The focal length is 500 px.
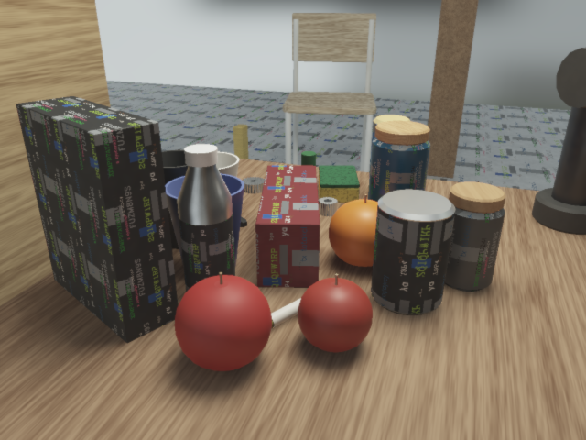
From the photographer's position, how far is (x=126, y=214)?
42.4 centimetres

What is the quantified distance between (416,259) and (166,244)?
233mm

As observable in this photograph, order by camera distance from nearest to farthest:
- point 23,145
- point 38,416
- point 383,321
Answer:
1. point 38,416
2. point 383,321
3. point 23,145

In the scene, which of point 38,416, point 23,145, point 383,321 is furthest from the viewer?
point 23,145

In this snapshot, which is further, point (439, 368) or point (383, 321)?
point (383, 321)

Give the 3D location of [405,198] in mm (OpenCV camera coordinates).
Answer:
(111, -21, 499)

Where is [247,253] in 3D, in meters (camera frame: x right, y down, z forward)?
(-0.056, 0.041, 0.626)

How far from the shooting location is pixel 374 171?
61.3cm

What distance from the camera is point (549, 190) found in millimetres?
733

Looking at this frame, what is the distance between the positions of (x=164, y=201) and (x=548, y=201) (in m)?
0.527

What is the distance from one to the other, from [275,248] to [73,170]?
0.689ft

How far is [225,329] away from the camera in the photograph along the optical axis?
0.392 m

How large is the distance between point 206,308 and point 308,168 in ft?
1.098

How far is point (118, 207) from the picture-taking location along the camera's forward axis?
1.368 feet

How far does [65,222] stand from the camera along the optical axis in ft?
1.591

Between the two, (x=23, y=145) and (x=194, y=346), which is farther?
(x=23, y=145)

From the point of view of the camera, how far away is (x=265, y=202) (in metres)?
0.576

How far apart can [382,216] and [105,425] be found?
0.295 meters

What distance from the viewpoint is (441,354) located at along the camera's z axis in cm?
45.3

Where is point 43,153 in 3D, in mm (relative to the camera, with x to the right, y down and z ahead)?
(-233, -62, 472)

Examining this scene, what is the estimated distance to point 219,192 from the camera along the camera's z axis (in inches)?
18.51

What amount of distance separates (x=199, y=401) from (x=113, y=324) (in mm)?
130

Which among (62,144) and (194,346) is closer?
(194,346)
